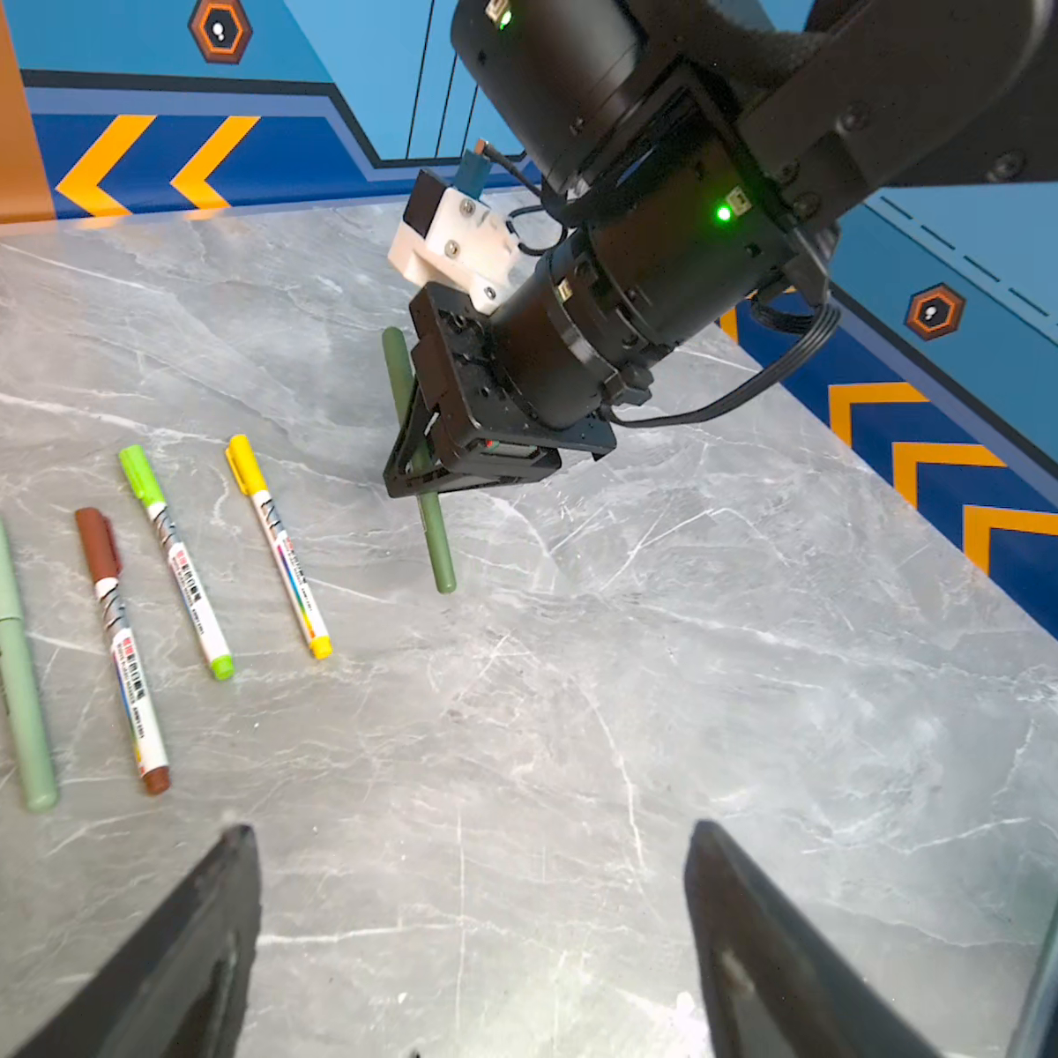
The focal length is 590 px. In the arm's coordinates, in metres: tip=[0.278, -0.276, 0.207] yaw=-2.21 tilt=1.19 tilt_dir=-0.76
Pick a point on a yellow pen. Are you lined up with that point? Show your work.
Yellow pen: at (281, 549)
Where the gripper would land if lowered straight down: (335, 970)
Offset right in the image ≈ -0.058 m
Offset up in the image ≈ 0.171 m
Image right, in the arm's axes = (cos(yaw), sin(yaw)) = (cos(-2.21), sin(-2.21)) = (-0.597, -0.803)
Image up, in the arm's axes = (-sin(yaw), cos(yaw)) = (0.803, -0.597)
Move = offset right · image right + offset up · image up = -0.058 · (-0.597, -0.803) + 0.171 · (0.803, -0.597) = (0.172, -0.056) m
New position = tip + move = (0.278, -0.276) + (0.172, -0.056) = (0.450, -0.332) m
Distance to move = √(0.172² + (-0.056)²) = 0.181 m
Lined up (within 0.02 m)? 0.181 ≥ 0.02, so no
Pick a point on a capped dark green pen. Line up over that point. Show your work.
Capped dark green pen: at (440, 549)
Where the gripper would land if lowered straight down: (335, 970)
Offset right in the image ≈ 0.024 m
Offset up in the image ≈ 0.170 m
Image right, in the arm's axes = (cos(yaw), sin(yaw)) = (cos(-2.21), sin(-2.21)) = (-0.597, -0.803)
Image up, in the arm's axes = (-sin(yaw), cos(yaw)) = (0.803, -0.597)
Move = offset right · image right + offset up · image up = 0.024 · (-0.597, -0.803) + 0.170 · (0.803, -0.597) = (0.122, -0.121) m
New position = tip + move = (0.278, -0.276) + (0.122, -0.121) = (0.400, -0.397) m
Distance to move = √(0.122² + (-0.121)²) = 0.172 m
Lined up already (within 0.02 m)? 0.172 ≥ 0.02, so no
